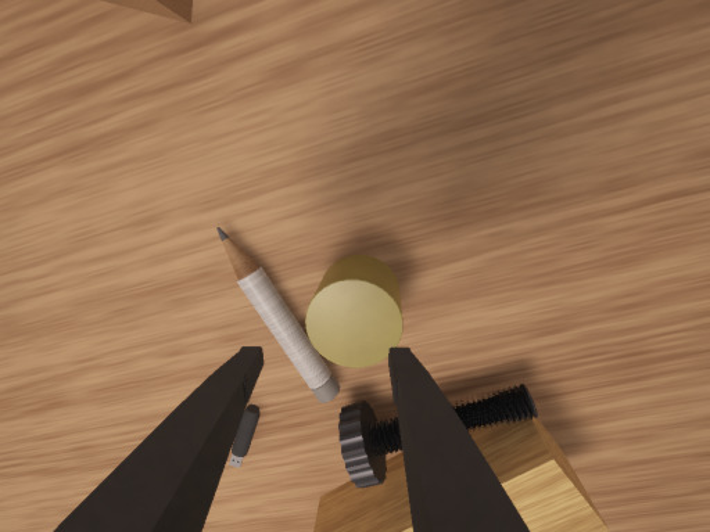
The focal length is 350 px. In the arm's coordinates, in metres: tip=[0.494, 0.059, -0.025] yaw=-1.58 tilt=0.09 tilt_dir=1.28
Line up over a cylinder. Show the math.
Cylinder: pixel (355, 312)
Going straight down, the gripper lands at: (341, 302)
Offset right in the picture ≈ 0.007 m
Offset up in the picture ≈ -0.005 m
Picture right, in the arm's axes = (cos(yaw), sin(yaw)) = (cos(-1.58), sin(-1.58)) = (-0.009, -1.000)
Picture up, in the arm's axes = (-sin(yaw), cos(yaw)) = (1.000, -0.009)
Move = offset right × picture right + offset up × picture up = 0.007 × (-0.009, -1.000) + (-0.005) × (1.000, -0.009) = (-0.005, -0.007) m
Target = tip + move = (0.494, 0.059) + (-0.005, -0.007) = (0.489, 0.052) m
Length of the move = √((-0.005)² + (-0.007)²) = 0.009 m
Lined up before moving (within 0.02 m)? 0.009 < 0.02, so yes
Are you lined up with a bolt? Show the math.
Bolt: pixel (386, 435)
Going straight down, the gripper lands at: (341, 302)
Offset right in the picture ≈ 0.025 m
Offset up in the picture ≈ -0.094 m
Picture right, in the arm's axes = (cos(yaw), sin(yaw)) = (cos(-1.58), sin(-1.58)) = (-0.009, -1.000)
Picture up, in the arm's axes = (-sin(yaw), cos(yaw)) = (1.000, -0.009)
Move = offset right × picture right + offset up × picture up = 0.025 × (-0.009, -1.000) + (-0.094) × (1.000, -0.009) = (-0.094, -0.024) m
Target = tip + move = (0.494, 0.059) + (-0.094, -0.024) = (0.400, 0.035) m
Length of the move = √((-0.094)² + (-0.024)²) = 0.097 m
Lined up (within 0.02 m)? 0.097 ≥ 0.02, so no
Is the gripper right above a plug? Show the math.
Plug: pixel (244, 435)
Going straight down, the gripper lands at: (341, 302)
Offset right in the picture ≈ -0.072 m
Offset up in the picture ≈ -0.118 m
Picture right, in the arm's axes = (cos(yaw), sin(yaw)) = (cos(-1.58), sin(-1.58)) = (-0.009, -1.000)
Picture up, in the arm's axes = (-sin(yaw), cos(yaw)) = (1.000, -0.009)
Move = offset right × picture right + offset up × picture up = -0.072 × (-0.009, -1.000) + (-0.118) × (1.000, -0.009) = (-0.117, 0.073) m
Target = tip + move = (0.494, 0.059) + (-0.117, 0.073) = (0.377, 0.132) m
Length of the move = √((-0.117)² + 0.073²) = 0.138 m
Lined up (within 0.02 m)? 0.138 ≥ 0.02, so no
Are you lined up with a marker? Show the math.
Marker: pixel (280, 322)
Going straight down, the gripper lands at: (341, 302)
Offset right in the picture ≈ -0.040 m
Offset up in the picture ≈ -0.026 m
Picture right, in the arm's axes = (cos(yaw), sin(yaw)) = (cos(-1.58), sin(-1.58)) = (-0.009, -1.000)
Picture up, in the arm's axes = (-sin(yaw), cos(yaw)) = (1.000, -0.009)
Move = offset right × picture right + offset up × picture up = -0.040 × (-0.009, -1.000) + (-0.026) × (1.000, -0.009) = (-0.026, 0.040) m
Target = tip + move = (0.494, 0.059) + (-0.026, 0.040) = (0.468, 0.099) m
Length of the move = √((-0.026)² + 0.040²) = 0.048 m
Lined up (within 0.02 m)? 0.048 ≥ 0.02, so no
